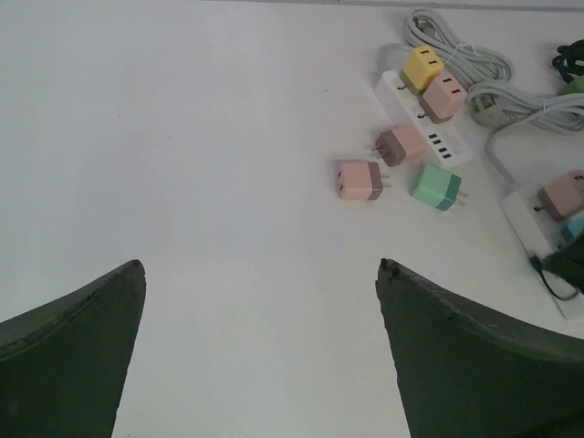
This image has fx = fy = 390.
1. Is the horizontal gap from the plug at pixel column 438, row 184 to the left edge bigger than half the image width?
Yes
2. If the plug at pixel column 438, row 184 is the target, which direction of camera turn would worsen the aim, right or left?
Left
